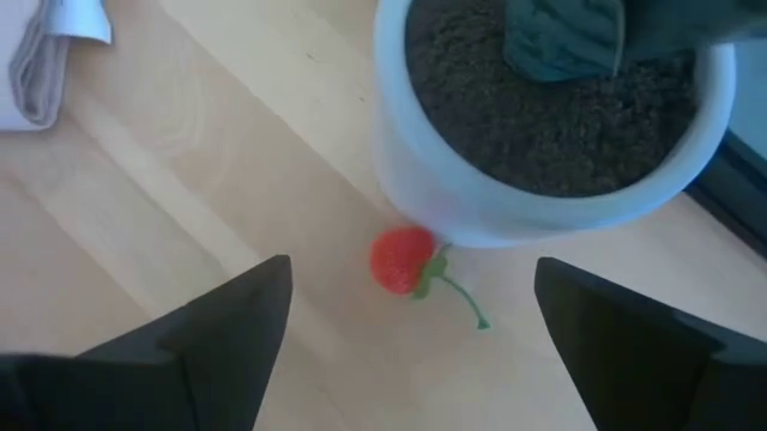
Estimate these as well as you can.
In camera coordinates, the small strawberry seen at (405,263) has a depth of 6 inches.
